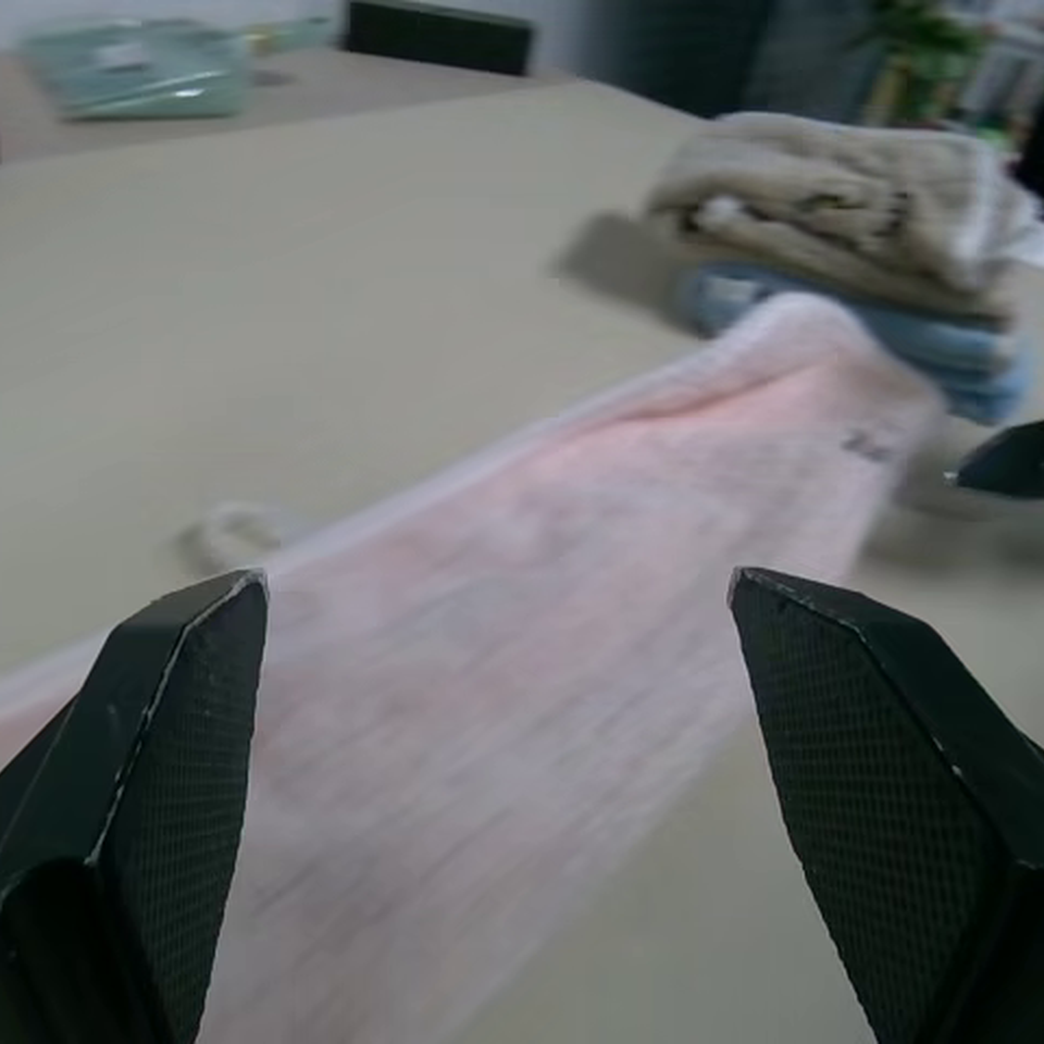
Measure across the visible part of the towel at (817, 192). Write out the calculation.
Physical size ~ 14.8 cm
Endpoints: (675, 158), (1021, 241)
Apparent size = sqrt((1021 - 675)**2 + (241 - 158)**2) = 356 px
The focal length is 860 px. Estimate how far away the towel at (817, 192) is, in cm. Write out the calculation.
Distance from the camera = focal length * physical size / apparent size = 860 * 14.8 / 356 = 35.8 cm
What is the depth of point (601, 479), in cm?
28.0
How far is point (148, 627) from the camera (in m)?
0.079
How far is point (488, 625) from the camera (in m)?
0.219
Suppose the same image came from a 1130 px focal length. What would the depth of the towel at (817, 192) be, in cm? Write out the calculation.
Distance from the camera = focal length * physical size / apparent size = 1130 * 14.8 / 356 = 47.0 cm
